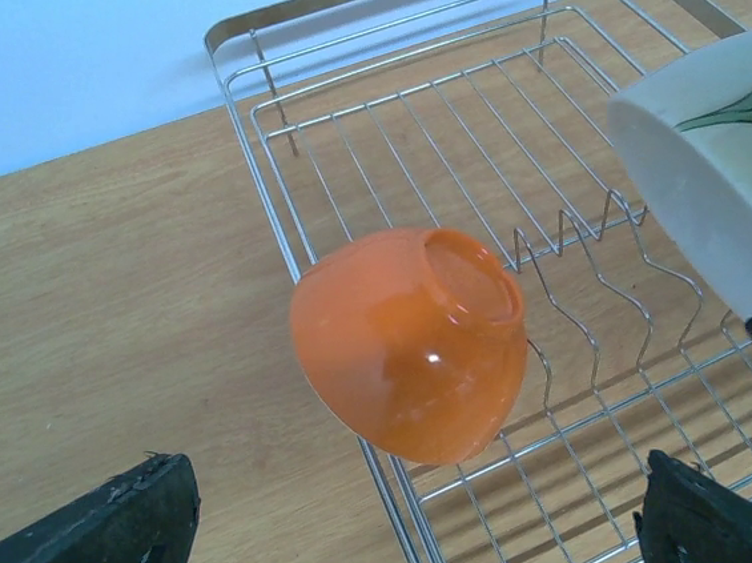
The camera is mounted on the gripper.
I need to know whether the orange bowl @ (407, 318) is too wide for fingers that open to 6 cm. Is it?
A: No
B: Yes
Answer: B: Yes
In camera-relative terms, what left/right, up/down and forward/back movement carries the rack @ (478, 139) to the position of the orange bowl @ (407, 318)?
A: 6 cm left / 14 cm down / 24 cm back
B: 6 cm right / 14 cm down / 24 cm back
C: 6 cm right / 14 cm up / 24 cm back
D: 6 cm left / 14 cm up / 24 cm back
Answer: A: 6 cm left / 14 cm down / 24 cm back
